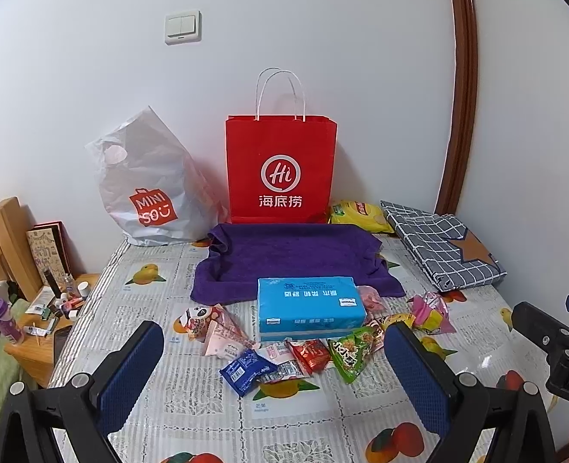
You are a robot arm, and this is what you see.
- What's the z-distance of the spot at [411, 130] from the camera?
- 26.5 inches
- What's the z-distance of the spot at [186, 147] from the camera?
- 24.1 inches
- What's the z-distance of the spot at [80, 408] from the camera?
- 1.7 inches
